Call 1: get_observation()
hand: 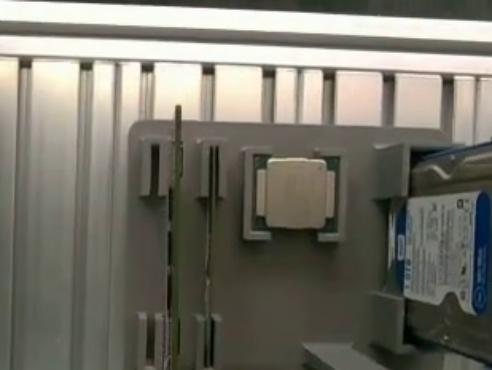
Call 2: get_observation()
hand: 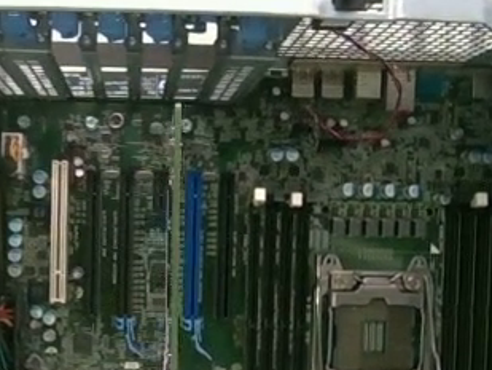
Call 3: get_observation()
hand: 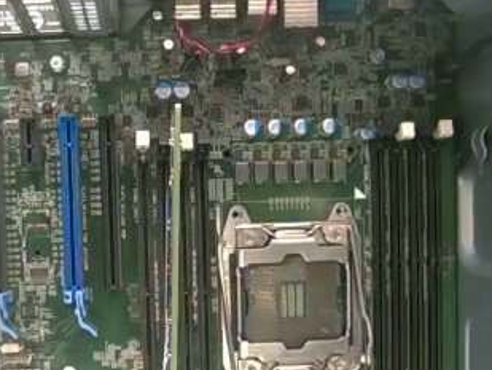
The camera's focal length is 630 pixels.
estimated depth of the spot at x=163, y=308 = 329 mm.
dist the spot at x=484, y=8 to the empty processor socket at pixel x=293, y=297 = 163 mm.
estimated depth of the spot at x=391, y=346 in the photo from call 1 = 393 mm.
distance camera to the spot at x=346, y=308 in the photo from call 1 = 419 mm.
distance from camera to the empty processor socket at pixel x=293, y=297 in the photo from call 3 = 341 mm.
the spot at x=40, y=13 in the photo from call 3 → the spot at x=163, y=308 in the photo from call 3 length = 160 mm.
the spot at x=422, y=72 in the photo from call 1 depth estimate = 448 mm.
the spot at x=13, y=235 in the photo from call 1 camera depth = 389 mm.
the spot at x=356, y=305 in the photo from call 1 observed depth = 420 mm.
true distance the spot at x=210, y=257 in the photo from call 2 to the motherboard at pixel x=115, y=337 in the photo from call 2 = 78 mm.
